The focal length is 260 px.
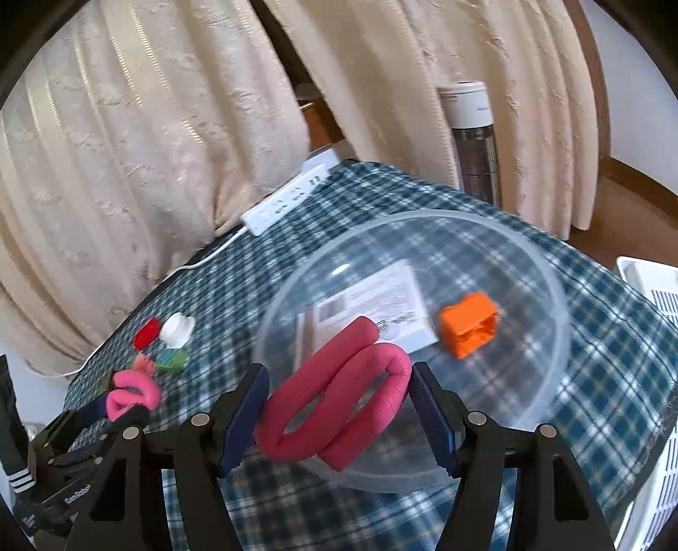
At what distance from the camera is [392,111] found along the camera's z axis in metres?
0.41

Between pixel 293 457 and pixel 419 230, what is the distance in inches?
9.16

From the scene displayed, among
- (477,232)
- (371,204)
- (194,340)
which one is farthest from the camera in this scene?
(371,204)

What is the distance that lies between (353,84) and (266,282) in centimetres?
45.1

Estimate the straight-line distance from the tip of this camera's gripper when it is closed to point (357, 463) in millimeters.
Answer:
66

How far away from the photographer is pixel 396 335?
0.15m

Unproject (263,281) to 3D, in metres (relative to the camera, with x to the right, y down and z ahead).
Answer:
(-0.098, -0.022, 0.325)

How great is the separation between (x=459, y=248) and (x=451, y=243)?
1.1 centimetres

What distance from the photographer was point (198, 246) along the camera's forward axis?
49.4 centimetres

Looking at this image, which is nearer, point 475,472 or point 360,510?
point 475,472

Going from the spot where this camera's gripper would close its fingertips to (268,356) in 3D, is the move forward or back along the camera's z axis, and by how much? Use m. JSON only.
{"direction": "forward", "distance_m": 0.066}

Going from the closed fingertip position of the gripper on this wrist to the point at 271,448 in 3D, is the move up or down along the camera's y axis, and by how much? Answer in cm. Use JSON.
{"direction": "down", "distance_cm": 2.8}

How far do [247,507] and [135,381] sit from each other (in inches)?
5.19

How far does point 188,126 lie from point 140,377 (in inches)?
17.74

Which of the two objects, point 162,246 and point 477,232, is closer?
point 477,232

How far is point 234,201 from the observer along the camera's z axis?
0.47m

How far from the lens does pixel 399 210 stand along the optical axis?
0.998ft

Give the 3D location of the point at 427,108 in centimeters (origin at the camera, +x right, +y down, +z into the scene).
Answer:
(15.8, -34.8, 36.5)

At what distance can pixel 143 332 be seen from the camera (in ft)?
1.18

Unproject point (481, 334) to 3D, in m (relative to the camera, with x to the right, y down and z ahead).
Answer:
(0.090, 0.023, 0.149)

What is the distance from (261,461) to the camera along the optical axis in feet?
0.53

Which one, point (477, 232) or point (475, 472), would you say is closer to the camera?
point (475, 472)

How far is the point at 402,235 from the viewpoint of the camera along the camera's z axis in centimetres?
25.9

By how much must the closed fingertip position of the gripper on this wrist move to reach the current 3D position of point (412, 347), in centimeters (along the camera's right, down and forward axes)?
(4.3, -0.7, 2.5)

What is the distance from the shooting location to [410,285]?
0.538 feet

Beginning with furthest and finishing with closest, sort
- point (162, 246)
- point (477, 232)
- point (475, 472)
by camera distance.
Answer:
point (162, 246) → point (477, 232) → point (475, 472)

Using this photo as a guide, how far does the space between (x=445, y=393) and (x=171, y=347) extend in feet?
1.18
